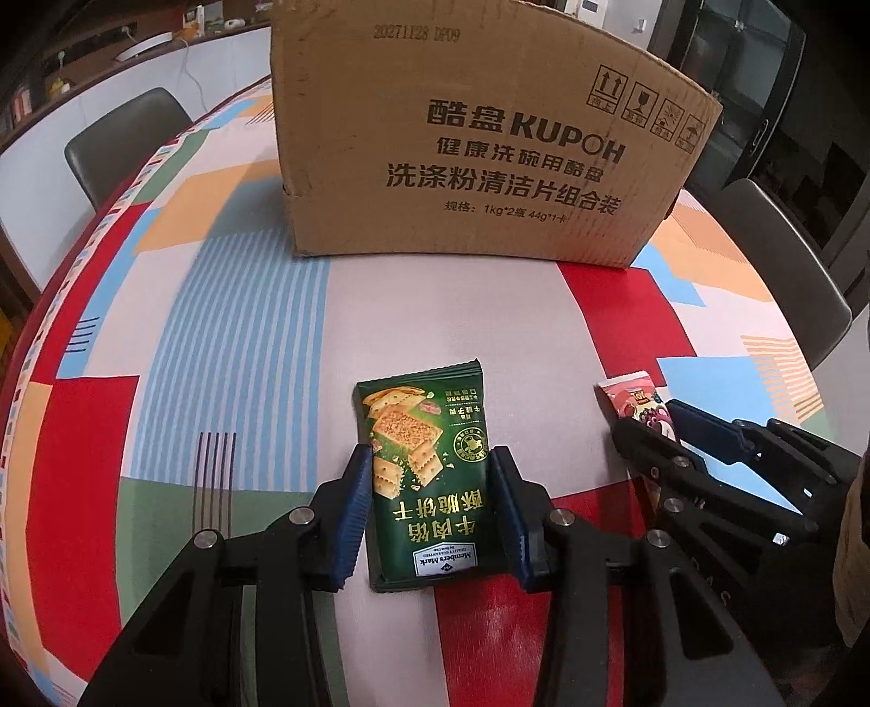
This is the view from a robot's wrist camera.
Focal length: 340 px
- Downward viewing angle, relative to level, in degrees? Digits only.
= 56
